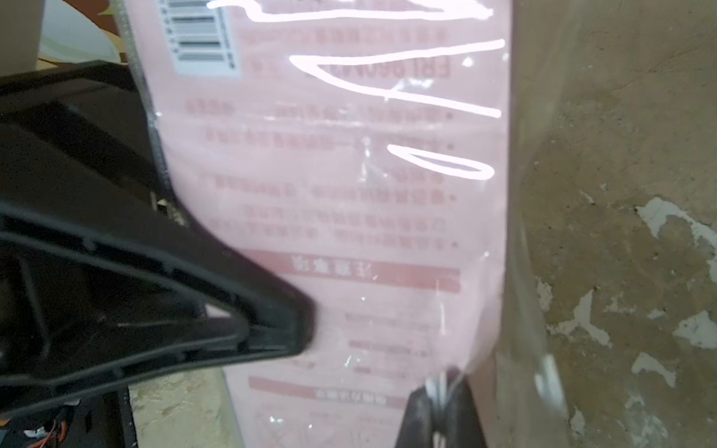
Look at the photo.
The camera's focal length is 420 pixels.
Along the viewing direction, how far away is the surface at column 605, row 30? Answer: 21.9 centimetres, roughly.
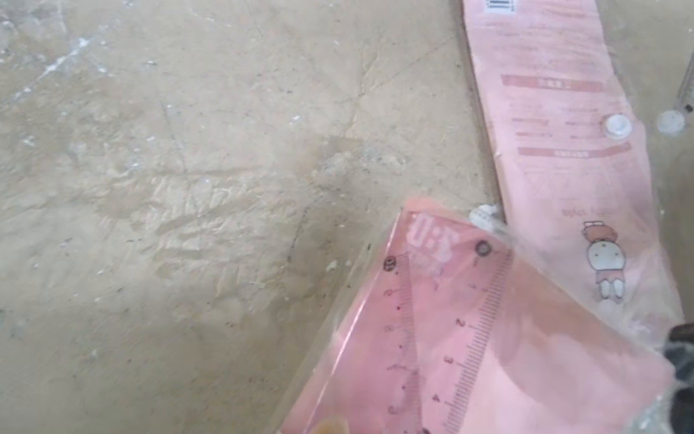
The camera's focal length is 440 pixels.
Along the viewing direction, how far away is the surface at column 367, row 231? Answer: 18.3 centimetres, roughly.
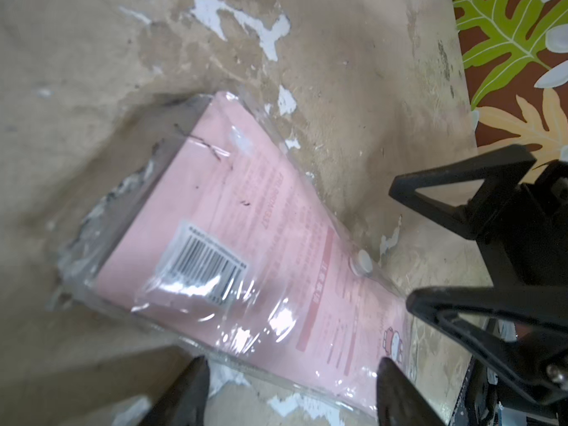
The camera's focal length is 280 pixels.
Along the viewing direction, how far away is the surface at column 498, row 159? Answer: 16.4 centimetres, roughly.
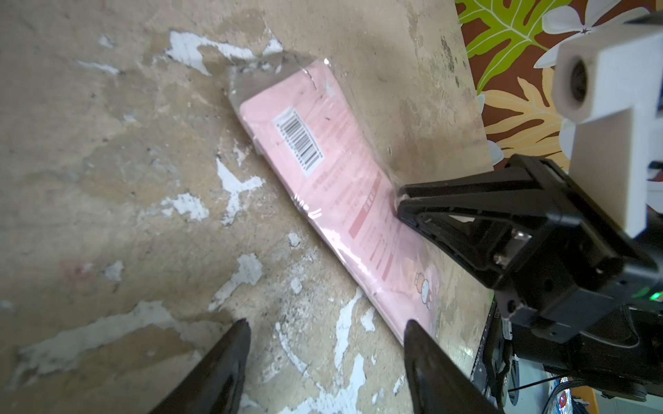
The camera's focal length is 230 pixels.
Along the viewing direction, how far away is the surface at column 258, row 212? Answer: 11.1 centimetres, roughly.
